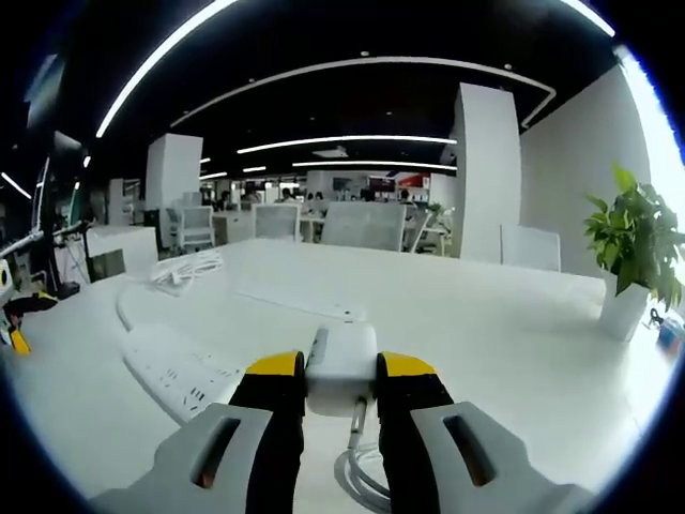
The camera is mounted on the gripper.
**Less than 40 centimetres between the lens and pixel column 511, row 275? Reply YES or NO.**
NO

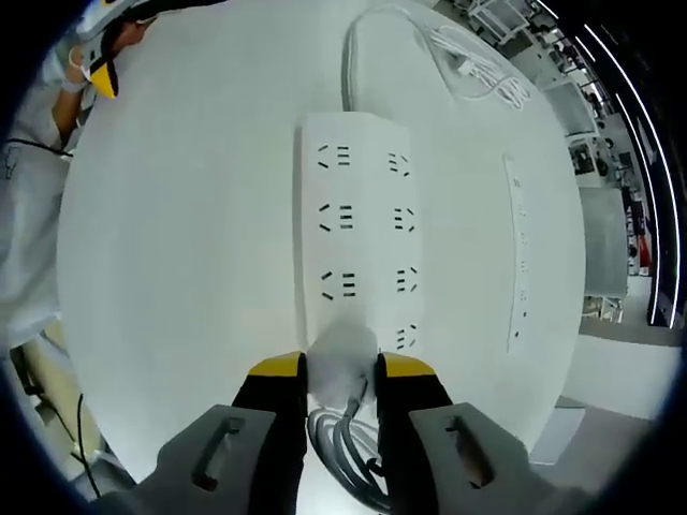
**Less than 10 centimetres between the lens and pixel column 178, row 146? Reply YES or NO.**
NO

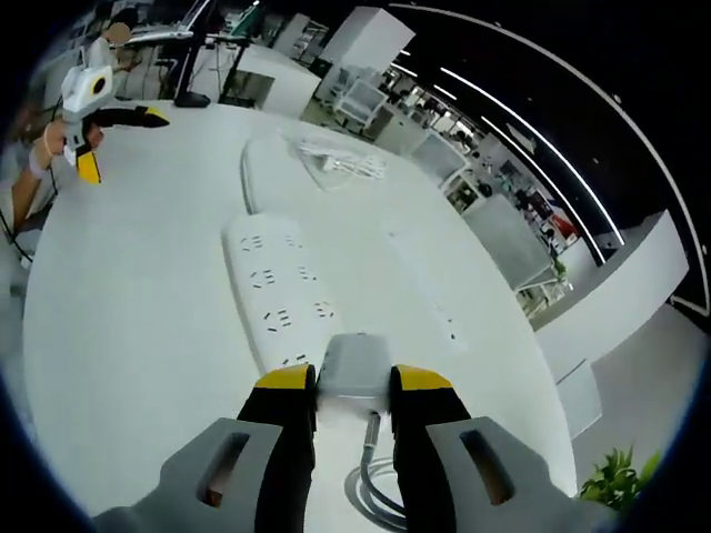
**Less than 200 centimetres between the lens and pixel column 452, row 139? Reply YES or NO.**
NO

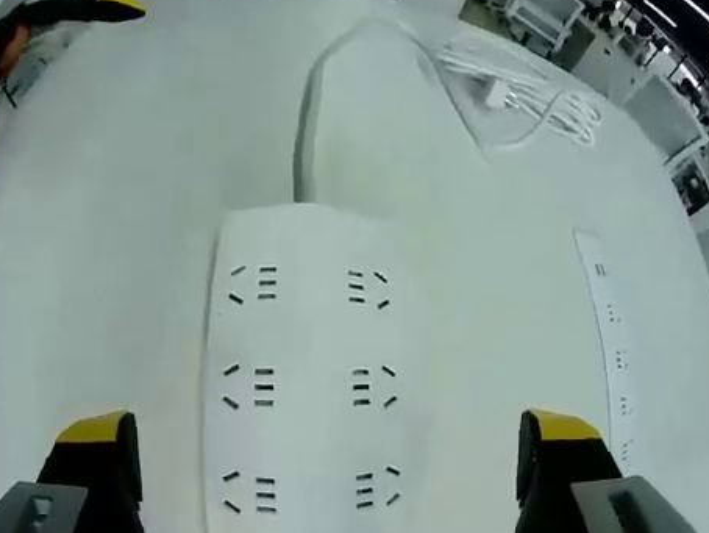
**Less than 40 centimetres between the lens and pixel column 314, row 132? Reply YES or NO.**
YES

